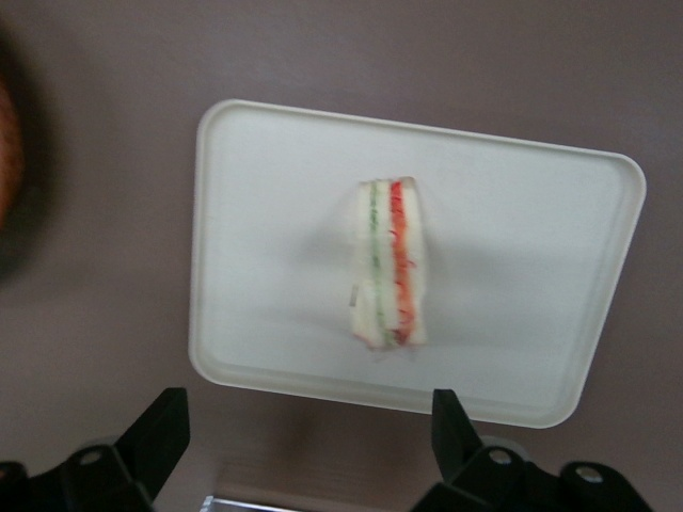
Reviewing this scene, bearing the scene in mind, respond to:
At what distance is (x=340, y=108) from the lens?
0.347 metres

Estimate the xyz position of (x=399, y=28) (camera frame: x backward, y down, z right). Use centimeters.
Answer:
(-32.9, -18.7, 4.4)

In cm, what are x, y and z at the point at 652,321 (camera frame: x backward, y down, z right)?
(-38.3, 5.6, 28.7)

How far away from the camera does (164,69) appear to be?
34.5 cm

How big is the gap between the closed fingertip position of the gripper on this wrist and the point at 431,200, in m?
0.243

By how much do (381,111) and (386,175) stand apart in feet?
0.174

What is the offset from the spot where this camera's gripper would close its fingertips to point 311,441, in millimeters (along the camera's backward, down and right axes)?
(-271, 137, -23)

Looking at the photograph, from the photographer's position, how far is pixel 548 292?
38.0 centimetres

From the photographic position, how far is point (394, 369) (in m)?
0.408

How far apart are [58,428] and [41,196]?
251mm

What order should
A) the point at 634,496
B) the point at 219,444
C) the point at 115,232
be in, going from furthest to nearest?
1. the point at 219,444
2. the point at 115,232
3. the point at 634,496

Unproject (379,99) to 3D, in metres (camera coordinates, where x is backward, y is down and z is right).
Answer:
(-0.344, -0.135, 0.029)

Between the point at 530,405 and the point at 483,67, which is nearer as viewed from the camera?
the point at 483,67

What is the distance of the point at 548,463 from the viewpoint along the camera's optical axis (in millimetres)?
429

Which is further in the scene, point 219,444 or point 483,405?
point 219,444

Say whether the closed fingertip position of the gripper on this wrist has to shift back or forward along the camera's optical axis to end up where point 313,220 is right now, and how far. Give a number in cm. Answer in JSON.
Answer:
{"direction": "forward", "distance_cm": 20.9}

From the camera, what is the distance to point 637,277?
0.373 m

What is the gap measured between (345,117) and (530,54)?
157 millimetres

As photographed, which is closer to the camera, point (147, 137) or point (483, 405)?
point (147, 137)

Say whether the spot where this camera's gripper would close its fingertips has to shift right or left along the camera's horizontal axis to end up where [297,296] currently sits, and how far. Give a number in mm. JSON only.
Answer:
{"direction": "left", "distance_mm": 32}

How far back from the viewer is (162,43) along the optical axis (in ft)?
1.115

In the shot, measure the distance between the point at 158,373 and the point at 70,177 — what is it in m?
0.205

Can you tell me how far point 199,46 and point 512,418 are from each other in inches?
17.70

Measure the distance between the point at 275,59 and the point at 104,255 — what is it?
24.0 centimetres

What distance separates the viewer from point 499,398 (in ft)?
1.348

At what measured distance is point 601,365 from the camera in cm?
39.7

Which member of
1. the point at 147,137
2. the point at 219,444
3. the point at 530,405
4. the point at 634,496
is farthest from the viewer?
the point at 219,444
